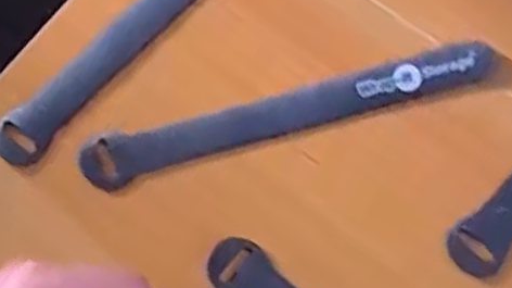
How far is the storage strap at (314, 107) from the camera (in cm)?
36.0
